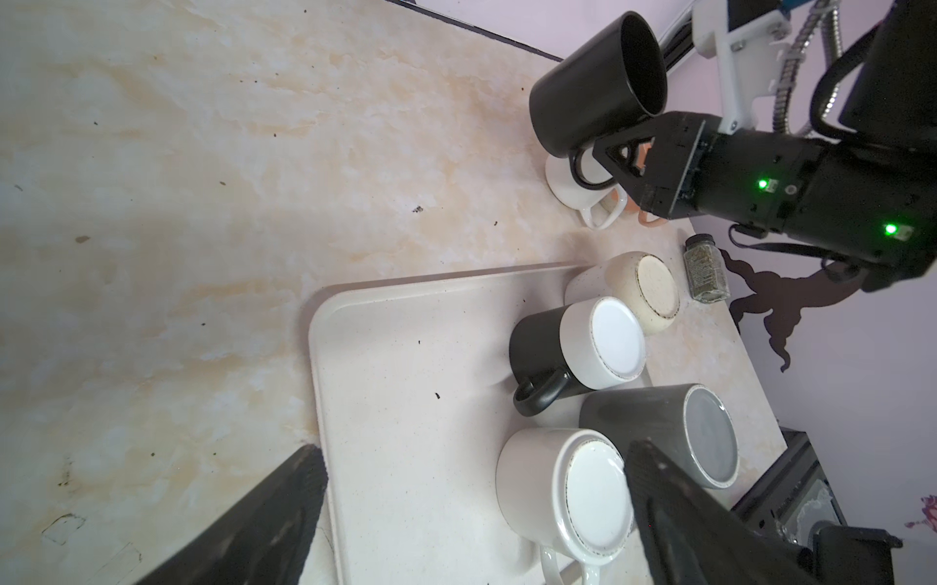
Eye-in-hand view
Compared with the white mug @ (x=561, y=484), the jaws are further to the left in the image.
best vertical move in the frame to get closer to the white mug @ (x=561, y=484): down
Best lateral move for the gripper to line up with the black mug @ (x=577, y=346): right.
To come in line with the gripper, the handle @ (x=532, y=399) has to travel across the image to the left.
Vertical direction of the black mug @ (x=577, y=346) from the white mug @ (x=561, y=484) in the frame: up
